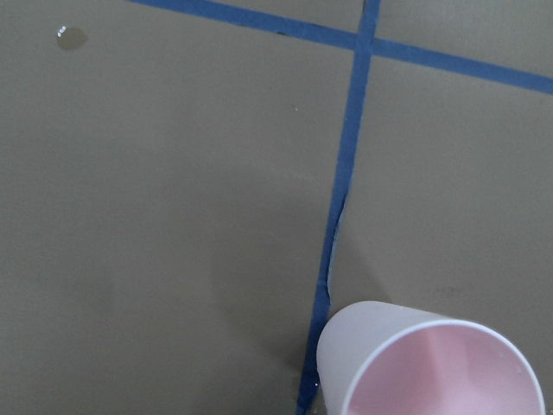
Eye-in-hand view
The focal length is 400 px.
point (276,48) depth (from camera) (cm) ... 22.4
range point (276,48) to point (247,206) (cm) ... 8.9
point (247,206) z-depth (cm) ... 22.1
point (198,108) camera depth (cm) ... 21.9
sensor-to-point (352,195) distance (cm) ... 22.8
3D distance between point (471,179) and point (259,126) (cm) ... 12.8
